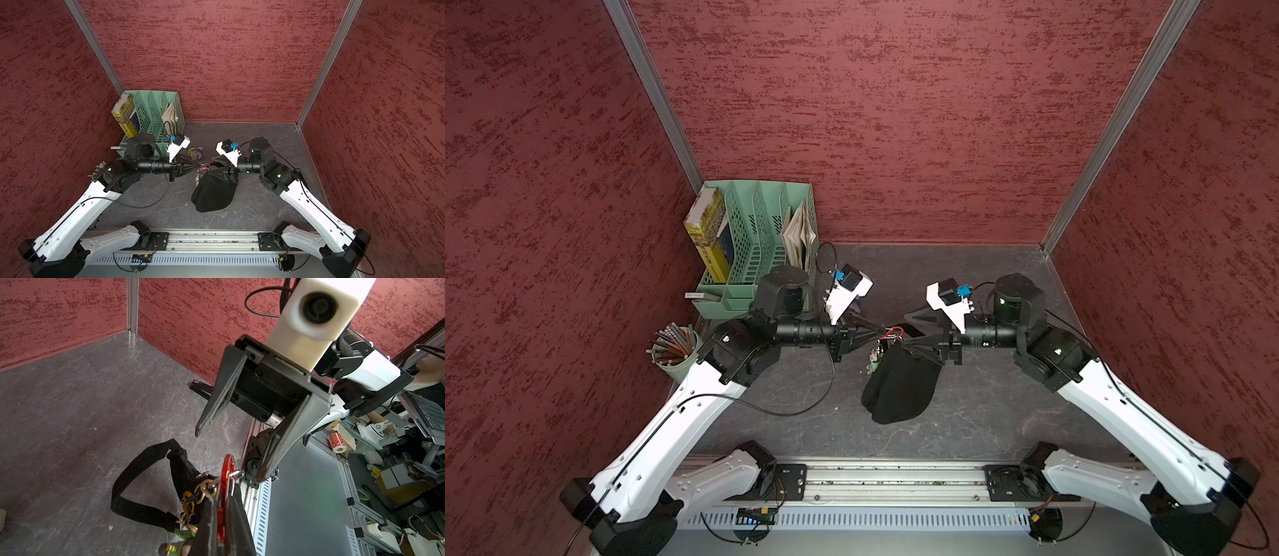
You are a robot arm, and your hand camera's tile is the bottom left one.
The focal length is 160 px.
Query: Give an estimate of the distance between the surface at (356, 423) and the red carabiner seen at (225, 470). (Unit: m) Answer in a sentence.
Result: The estimated distance from the red carabiner seen at (225, 470) to the surface at (356, 423) is 1.468 meters.
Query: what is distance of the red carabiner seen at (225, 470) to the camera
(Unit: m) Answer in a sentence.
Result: Seen from the camera, the red carabiner seen at (225, 470) lies at a depth of 0.096 meters.
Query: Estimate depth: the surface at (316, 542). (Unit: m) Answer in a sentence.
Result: From where the picture was taken, the surface at (316, 542) is about 0.501 meters away.
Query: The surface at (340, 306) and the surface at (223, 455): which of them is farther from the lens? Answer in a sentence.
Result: From the camera's viewpoint, the farther of the surface at (340, 306) and the surface at (223, 455) is the surface at (223, 455).
